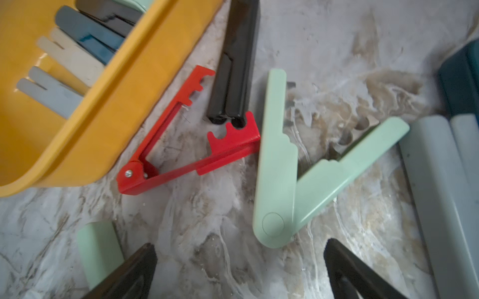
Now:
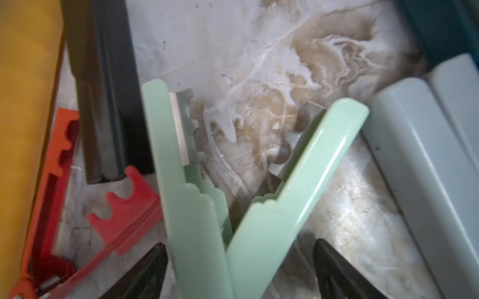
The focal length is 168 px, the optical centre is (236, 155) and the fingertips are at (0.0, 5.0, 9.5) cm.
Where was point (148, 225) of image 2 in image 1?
[232, 158]
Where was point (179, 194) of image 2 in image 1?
[276, 138]
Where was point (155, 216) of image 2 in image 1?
[240, 154]
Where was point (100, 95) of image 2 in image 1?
[239, 67]
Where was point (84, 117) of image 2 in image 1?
[220, 76]
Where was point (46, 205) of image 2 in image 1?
[165, 121]
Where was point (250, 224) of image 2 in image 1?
[318, 170]
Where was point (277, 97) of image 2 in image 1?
[346, 108]
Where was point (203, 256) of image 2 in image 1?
[283, 179]
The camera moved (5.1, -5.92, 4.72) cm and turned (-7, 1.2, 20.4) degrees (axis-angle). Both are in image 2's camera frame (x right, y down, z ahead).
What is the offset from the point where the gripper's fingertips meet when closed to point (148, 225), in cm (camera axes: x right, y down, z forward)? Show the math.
Same point in image 1: (232, 158)
Lens distortion: small
Corrected for the turn = (232, 158) rotated by (7, -1.2, -20.4) degrees = (226, 140)
Parallax in y = 140 - 225 = -85 px
Pixels from centre = 140 - 155 = -15 px
Depth = (focal length · move down - pixels from centre · move ahead) / parallax = (168 · (-5.92) - (-15) · 4.72) / (-85) = (-994.56 - (-70.8)) / (-85) = -923.76 / (-85) = 10.9 cm
Right of the camera ≈ -5.8 cm
Down from the camera ≈ 4.3 cm
From the fingertips = (right, down, depth) - fingertips = (-5.8, 4.3, 10.9) - (0.0, 5.0, 9.5) = (-5.8, -0.7, 1.4) cm
Would the fingertips close on that exact spot? no
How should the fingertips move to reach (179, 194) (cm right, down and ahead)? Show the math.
Same point in image 1: (276, 138)
Lens distortion: small
Corrected for the turn = (276, 138) rotated by (7, -1.2, -20.4) degrees = (261, 105)
Parallax in y = 105 - 194 = -89 px
Pixels from centre = 105 - 155 = -50 px
Depth = (focal length · move down - pixels from centre · move ahead) / parallax = (168 · (-5.92) - (-50) · 4.72) / (-89) = (-994.56 - (-236)) / (-89) = -758.56 / (-89) = 8.5 cm
Right of the camera = (x - centre x) · depth / focal length = (179 - 236) · 8.5 / 168 = -2.9 cm
Down from the camera = (y - centre y) · depth / focal length = (194 - 155) · 8.5 / 168 = 2.0 cm
From the fingertips = (right, down, depth) - fingertips = (-2.9, 2.0, 8.5) - (0.0, 5.0, 9.5) = (-2.9, -3.0, -1.0) cm
Would the fingertips close on that exact spot? no
